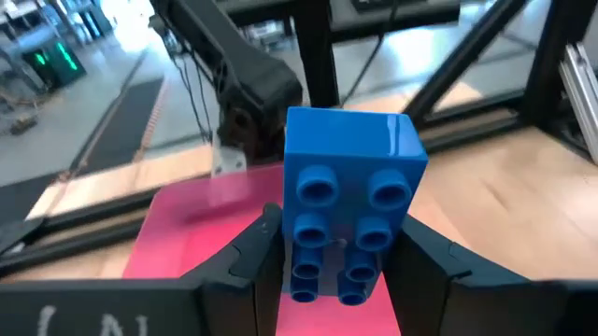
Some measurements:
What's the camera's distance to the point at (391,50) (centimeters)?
~267.4 centimeters
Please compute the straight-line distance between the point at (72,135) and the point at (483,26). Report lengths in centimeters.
~316.2 centimeters
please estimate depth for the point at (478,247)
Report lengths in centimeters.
~27.8 centimeters
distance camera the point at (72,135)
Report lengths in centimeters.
~259.2 centimeters
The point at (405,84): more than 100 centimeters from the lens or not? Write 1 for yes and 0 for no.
1
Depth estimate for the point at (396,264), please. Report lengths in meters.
~0.081 meters
